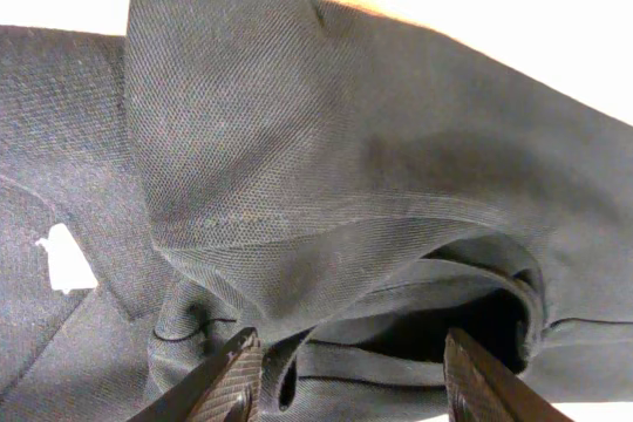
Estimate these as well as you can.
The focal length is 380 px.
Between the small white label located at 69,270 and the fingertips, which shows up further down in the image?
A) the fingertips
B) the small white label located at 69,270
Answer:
A)
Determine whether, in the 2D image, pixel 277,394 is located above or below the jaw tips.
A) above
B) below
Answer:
B)
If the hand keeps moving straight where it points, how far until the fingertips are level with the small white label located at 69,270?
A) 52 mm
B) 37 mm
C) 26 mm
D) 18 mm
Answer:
A)
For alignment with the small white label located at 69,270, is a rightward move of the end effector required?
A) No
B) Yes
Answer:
A)
